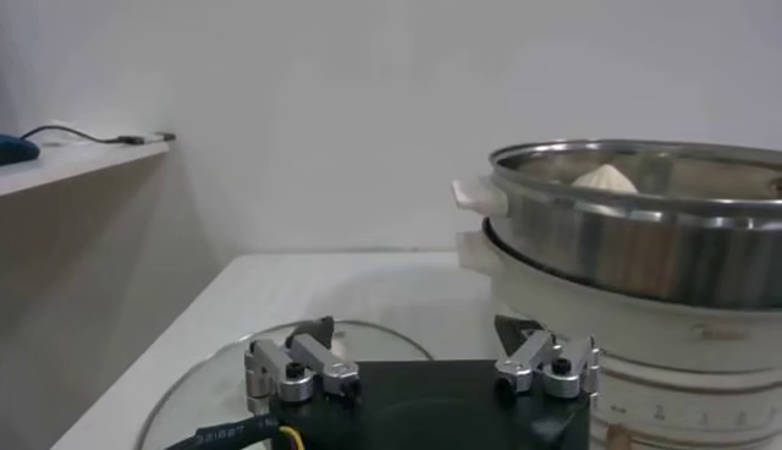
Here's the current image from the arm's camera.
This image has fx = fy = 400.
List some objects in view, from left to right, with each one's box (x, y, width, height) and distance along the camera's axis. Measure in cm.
- white wall shelf: [0, 142, 170, 54]; 47.3 cm
- blue computer mouse: [0, 135, 40, 31]; 46.7 cm
- glass pot lid: [136, 320, 297, 130]; 40.5 cm
- stainless steel steamer basket: [467, 139, 315, 170]; 24.7 cm

